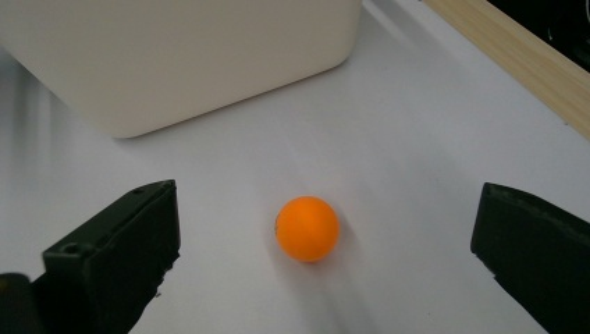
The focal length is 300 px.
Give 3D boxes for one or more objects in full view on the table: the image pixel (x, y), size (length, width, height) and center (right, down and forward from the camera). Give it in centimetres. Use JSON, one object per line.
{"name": "orange ball", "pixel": [306, 228], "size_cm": [3.7, 3.5, 3.6], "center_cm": [0.7, 4.2, 19.1]}

